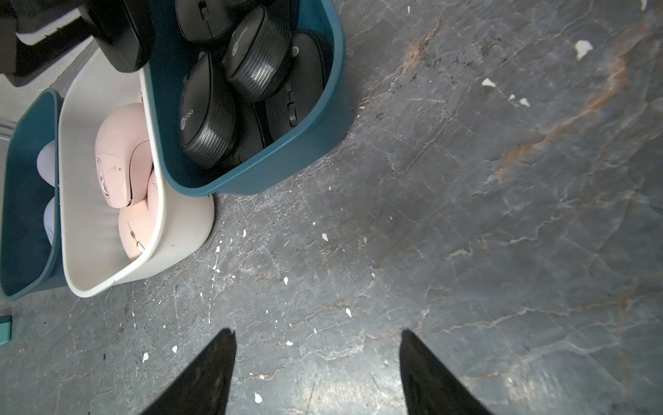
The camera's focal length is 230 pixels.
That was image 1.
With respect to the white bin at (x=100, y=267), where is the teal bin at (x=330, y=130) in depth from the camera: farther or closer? Closer.
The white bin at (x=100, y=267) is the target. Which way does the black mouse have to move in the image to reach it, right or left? Left.
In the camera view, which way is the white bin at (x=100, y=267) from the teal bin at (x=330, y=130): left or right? Left.
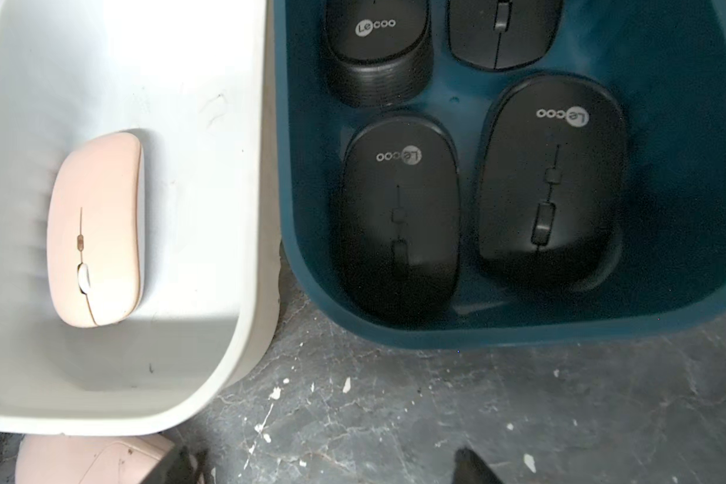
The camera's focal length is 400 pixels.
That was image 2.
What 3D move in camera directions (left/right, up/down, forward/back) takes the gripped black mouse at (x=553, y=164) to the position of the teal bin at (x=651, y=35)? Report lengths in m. 0.040 metres right, 0.050 metres up and 0.003 metres back.
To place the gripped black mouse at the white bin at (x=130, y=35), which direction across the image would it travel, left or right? Left.
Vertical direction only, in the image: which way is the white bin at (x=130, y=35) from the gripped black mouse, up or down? Up.
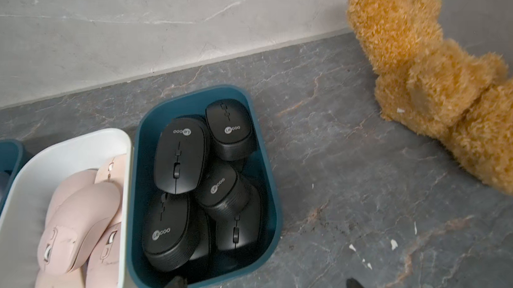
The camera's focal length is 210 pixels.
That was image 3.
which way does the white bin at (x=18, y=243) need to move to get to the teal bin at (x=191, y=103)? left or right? Right.
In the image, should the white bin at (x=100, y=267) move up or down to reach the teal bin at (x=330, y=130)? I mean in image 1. Up.
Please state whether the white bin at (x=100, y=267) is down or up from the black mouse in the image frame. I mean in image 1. Down.
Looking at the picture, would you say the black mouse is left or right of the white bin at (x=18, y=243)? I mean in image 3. Right.
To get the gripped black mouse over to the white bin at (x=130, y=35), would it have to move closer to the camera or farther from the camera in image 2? Farther.
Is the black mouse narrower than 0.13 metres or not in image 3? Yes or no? Yes.
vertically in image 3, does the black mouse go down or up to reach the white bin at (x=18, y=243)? Down.
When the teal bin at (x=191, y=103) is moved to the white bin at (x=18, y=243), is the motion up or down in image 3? Down.
